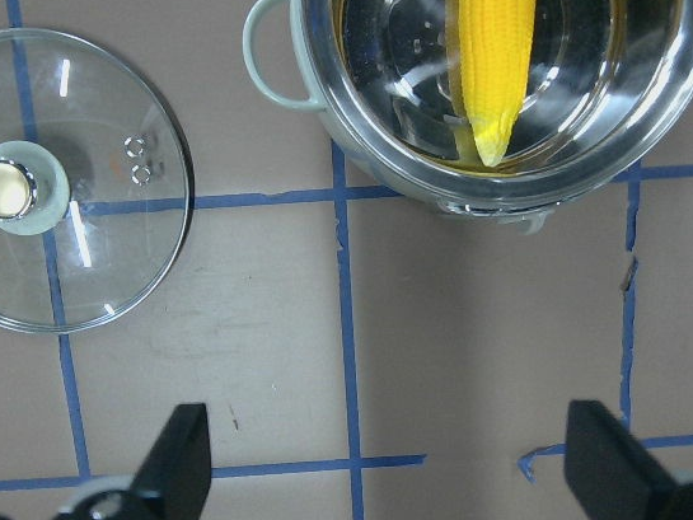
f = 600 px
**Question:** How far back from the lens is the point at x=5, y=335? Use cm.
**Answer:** roughly 49.9 centimetres

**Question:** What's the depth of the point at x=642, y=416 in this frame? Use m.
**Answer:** roughly 0.524 metres

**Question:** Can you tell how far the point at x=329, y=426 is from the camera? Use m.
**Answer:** roughly 0.520 metres

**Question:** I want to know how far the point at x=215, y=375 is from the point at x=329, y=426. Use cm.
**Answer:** roughly 10.9 centimetres

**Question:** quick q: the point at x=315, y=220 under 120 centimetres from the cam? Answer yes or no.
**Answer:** yes

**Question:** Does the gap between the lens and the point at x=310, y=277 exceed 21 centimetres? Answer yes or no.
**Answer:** yes

